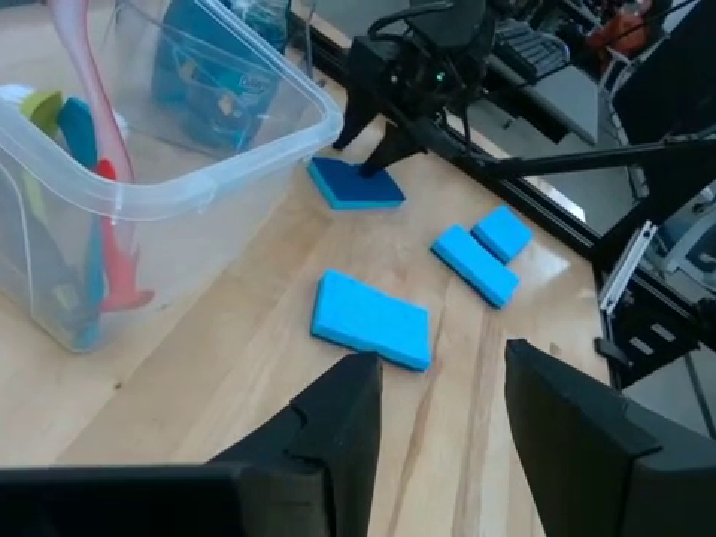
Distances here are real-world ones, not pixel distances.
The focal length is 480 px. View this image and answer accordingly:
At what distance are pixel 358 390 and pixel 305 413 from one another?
0.011 meters

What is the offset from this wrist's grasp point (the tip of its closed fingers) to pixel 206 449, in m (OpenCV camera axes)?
(-0.107, 0.086, 0.180)

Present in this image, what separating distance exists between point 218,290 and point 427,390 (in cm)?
18.6

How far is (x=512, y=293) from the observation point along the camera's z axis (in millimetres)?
563

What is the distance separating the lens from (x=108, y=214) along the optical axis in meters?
0.186

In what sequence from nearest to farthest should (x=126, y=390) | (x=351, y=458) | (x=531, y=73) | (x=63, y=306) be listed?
(x=351, y=458), (x=63, y=306), (x=126, y=390), (x=531, y=73)

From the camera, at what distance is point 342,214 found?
503 millimetres

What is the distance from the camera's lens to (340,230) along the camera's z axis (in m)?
0.483

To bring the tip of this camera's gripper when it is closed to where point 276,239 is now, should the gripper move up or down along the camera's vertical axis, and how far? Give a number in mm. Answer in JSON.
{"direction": "up", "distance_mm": 46}

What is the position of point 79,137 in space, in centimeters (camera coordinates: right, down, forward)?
(-20.7, -9.7, 37.5)

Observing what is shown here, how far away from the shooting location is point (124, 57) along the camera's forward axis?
1.281ft

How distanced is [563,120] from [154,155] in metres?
0.858

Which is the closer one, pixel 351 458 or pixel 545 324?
pixel 351 458

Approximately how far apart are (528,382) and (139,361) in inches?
10.84

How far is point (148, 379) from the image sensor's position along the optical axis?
0.300 metres

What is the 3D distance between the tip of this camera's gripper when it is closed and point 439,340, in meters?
0.348

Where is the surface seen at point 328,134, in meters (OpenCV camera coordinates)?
(-0.017, -0.080, 0.291)

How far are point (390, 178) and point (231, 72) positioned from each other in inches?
10.28

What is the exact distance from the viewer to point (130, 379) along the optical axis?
295 mm

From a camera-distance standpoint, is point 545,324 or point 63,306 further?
point 545,324

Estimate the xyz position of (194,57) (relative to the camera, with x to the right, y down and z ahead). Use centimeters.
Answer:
(-11.8, -15.4, 36.1)

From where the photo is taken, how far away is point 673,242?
2.200 meters

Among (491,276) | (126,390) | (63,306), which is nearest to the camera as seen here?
(63,306)

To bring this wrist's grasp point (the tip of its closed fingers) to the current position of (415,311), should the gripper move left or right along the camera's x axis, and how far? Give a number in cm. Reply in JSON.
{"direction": "right", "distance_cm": 3.4}

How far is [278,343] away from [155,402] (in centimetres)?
9.4

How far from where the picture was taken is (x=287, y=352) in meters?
0.360

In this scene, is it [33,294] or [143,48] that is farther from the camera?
[143,48]
